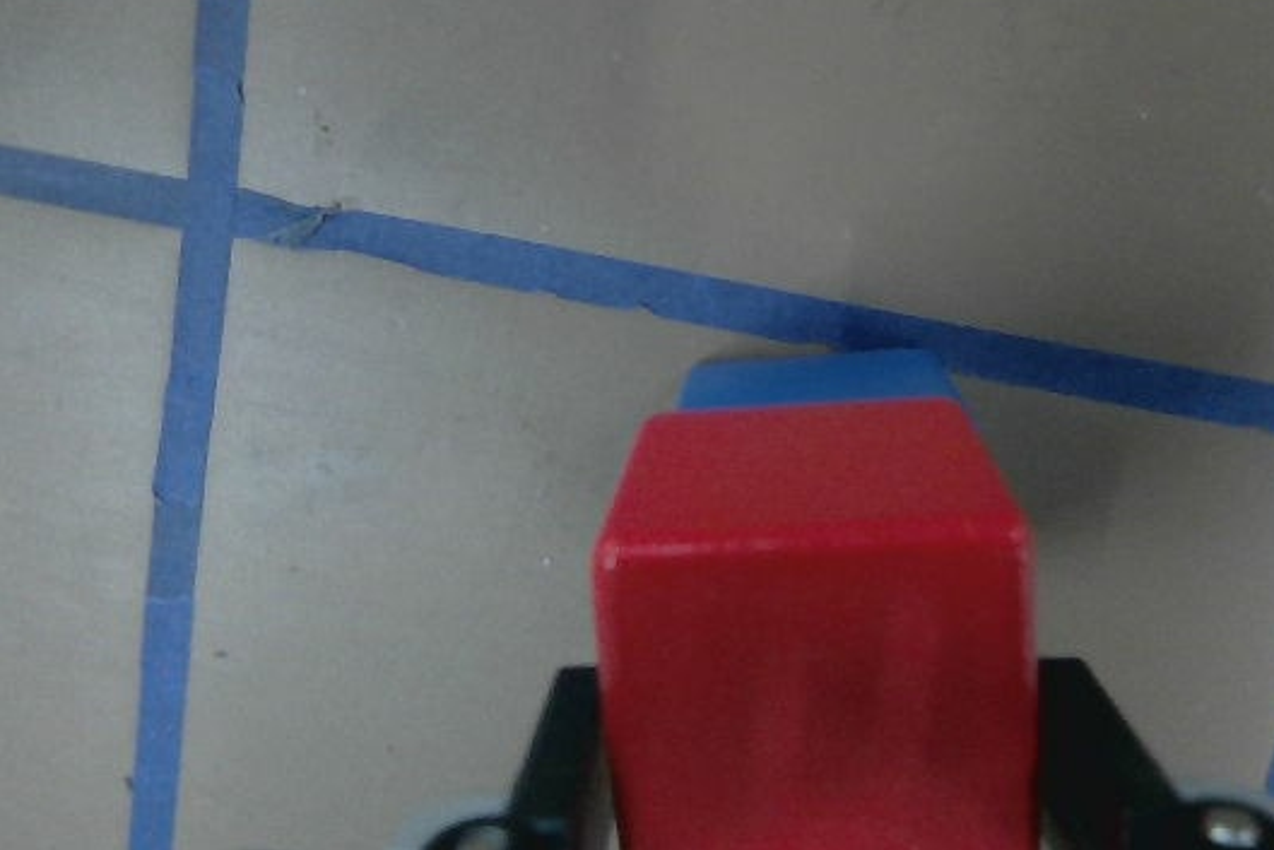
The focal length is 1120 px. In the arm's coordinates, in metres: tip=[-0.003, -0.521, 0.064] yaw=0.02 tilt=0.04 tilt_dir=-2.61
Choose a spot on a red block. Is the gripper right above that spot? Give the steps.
Red block: at (817, 663)
Where the gripper would land: (817, 718)
Error right in the picture ≈ -0.001 m
Error up in the picture ≈ 0.021 m
Picture right, in the arm's axes = (cos(yaw), sin(yaw)) = (cos(0.02), sin(0.02)) = (1.000, 0.020)
Picture up, in the arm's axes = (-sin(yaw), cos(yaw)) = (-0.020, 1.000)
Move = error right · picture right + error up · picture up = -0.001 · (1.000, 0.020) + 0.021 · (-0.020, 1.000) = (-0.001, 0.021) m
Goal = tip + move = (-0.003, -0.521) + (-0.001, 0.021) = (-0.004, -0.500) m
Distance to move = √((-0.001)² + 0.021²) = 0.021 m
Lined up (within 0.02 m)? 0.021 ≥ 0.02, so no
